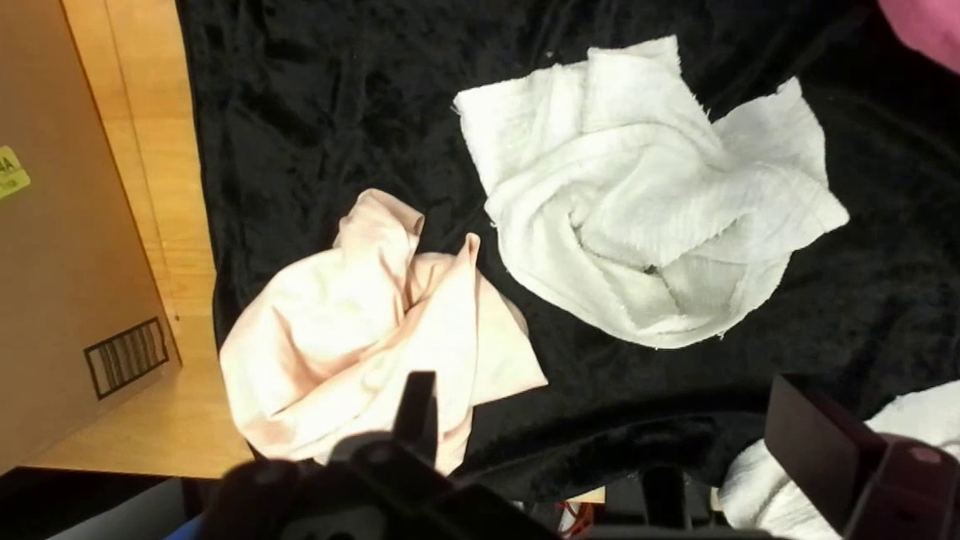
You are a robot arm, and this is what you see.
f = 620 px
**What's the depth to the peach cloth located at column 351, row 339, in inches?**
15.7 inches

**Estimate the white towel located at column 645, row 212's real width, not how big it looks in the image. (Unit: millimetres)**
208 millimetres

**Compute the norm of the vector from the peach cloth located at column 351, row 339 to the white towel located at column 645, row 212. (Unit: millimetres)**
198 millimetres

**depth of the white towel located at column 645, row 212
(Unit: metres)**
0.355 metres

